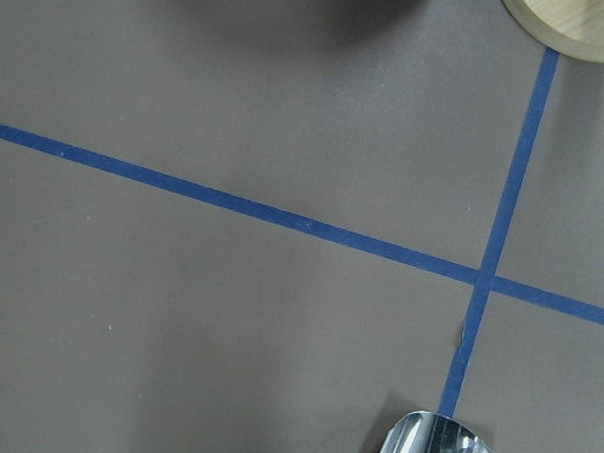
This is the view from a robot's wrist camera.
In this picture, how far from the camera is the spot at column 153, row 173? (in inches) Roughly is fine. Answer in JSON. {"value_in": 14}
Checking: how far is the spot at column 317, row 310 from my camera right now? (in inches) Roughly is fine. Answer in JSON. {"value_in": 14}
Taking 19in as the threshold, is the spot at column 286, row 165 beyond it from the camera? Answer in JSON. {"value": false}
